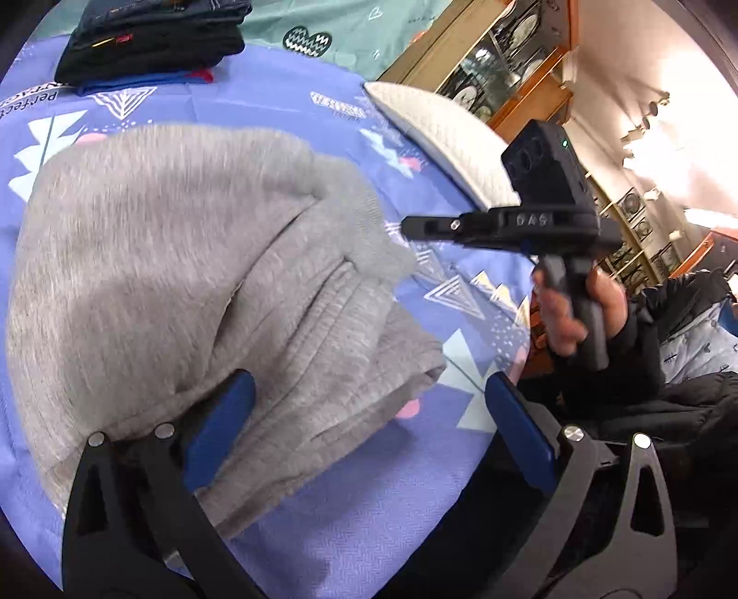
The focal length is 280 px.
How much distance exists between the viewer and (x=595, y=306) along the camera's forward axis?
170mm

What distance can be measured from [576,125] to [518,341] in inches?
176.94

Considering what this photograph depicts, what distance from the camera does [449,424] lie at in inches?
7.29

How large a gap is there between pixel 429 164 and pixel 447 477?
68.6 centimetres

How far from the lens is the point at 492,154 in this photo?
0.645 meters

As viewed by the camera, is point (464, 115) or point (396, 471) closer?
point (396, 471)

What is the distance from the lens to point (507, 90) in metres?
1.468

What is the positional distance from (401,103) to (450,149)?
20.0 cm

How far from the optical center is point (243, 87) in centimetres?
33.9

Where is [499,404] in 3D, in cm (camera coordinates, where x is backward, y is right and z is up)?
(-9.9, 5.2, -4.5)

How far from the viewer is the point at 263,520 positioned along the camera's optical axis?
0.095 metres

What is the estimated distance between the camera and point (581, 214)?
0.463 ft

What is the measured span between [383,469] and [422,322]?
0.482 feet

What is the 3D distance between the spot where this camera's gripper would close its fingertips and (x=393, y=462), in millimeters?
71

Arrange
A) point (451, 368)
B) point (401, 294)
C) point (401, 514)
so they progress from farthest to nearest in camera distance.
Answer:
point (401, 294) > point (451, 368) > point (401, 514)

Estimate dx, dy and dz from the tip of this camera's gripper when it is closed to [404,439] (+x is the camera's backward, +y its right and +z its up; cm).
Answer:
(-3.2, 2.3, -5.8)

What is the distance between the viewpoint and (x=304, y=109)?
43.1 centimetres

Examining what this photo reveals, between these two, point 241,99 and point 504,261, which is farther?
point 504,261

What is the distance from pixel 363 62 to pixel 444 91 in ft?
2.165

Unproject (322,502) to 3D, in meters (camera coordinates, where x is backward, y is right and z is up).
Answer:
(-0.116, -0.024, -0.108)

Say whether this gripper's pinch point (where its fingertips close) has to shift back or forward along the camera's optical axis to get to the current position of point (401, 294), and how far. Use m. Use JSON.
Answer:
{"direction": "forward", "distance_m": 0.149}

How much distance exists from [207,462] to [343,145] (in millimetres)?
490

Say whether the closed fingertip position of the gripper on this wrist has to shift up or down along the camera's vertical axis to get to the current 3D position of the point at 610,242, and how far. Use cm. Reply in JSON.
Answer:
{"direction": "up", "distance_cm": 7.2}

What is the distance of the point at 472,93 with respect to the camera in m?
1.305

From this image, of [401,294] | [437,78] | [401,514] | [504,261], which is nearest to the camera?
[401,514]

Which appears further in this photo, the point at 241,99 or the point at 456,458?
the point at 241,99

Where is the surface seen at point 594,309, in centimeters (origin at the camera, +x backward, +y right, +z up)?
(-17.0, 17.6, -1.2)
